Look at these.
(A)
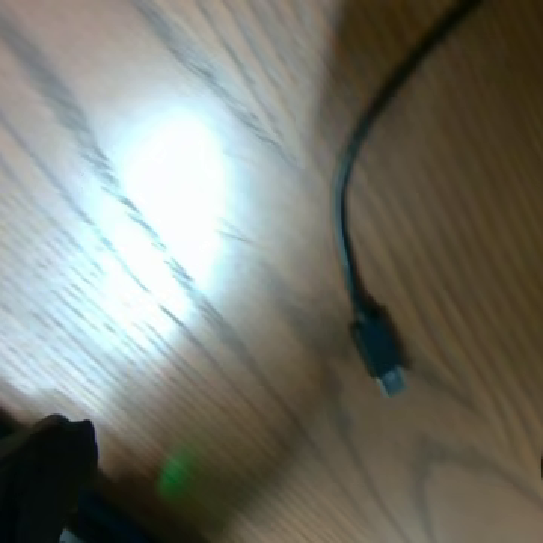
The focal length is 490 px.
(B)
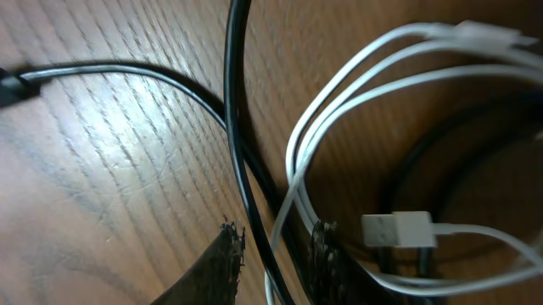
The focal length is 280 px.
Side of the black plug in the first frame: right.
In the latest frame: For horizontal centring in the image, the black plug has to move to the right.
